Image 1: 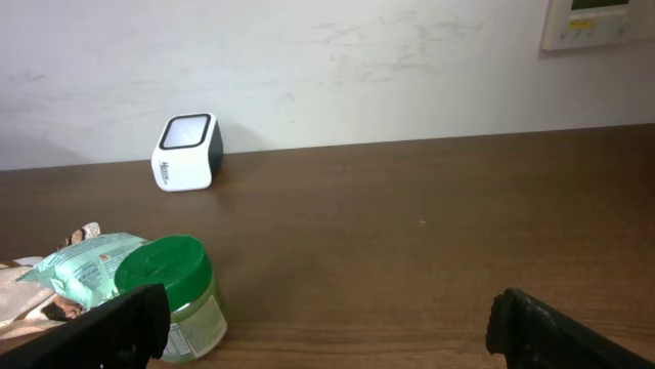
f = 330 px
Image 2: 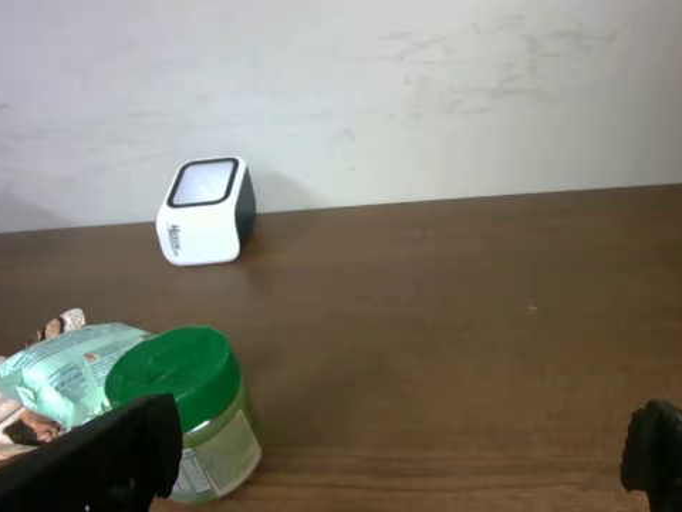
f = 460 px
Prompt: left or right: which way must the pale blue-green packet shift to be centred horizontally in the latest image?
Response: right

